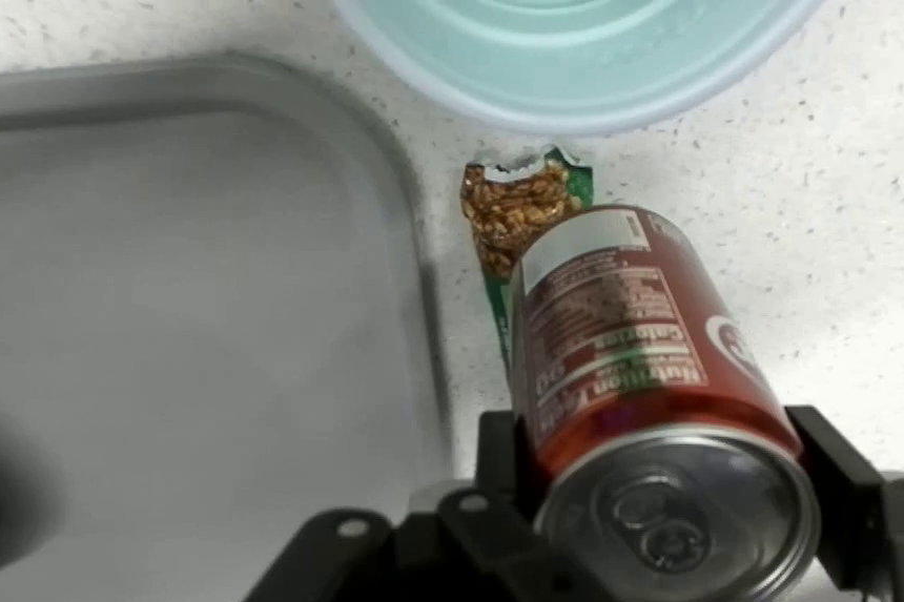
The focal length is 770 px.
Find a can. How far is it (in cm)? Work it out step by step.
Pixel: (681, 507)
Edges: (537, 483), (756, 364)
Apparent size = sqrt((756 - 537)^2 + (483 - 364)^2) = 249 px
True size ≈ 5.0 cm
Distance from the camera = focal length * true size / apparent size = 770 * 5.0 / 249 = 15.5 cm
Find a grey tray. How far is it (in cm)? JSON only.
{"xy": [125, 279], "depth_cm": 27.5}
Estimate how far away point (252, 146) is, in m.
0.250
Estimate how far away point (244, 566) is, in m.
0.379
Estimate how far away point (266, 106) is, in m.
0.228
